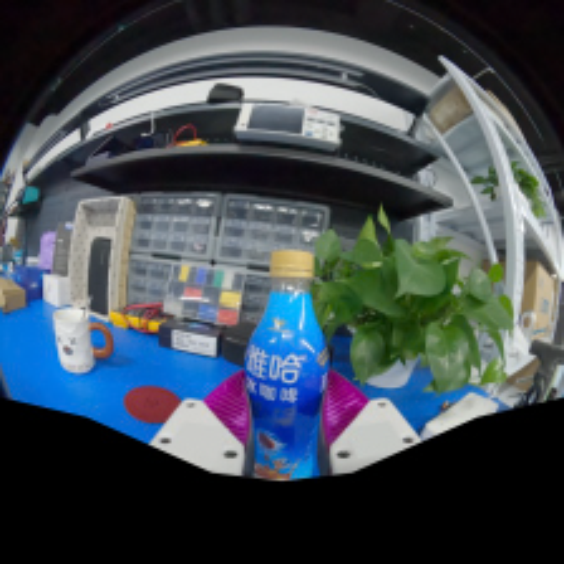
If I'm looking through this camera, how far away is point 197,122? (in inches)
21.8
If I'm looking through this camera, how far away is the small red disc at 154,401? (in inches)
9.3
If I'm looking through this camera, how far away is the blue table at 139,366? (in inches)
12.5
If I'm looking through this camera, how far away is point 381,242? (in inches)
29.6
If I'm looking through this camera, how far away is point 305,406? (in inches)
4.2
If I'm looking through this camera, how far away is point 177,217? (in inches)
21.4
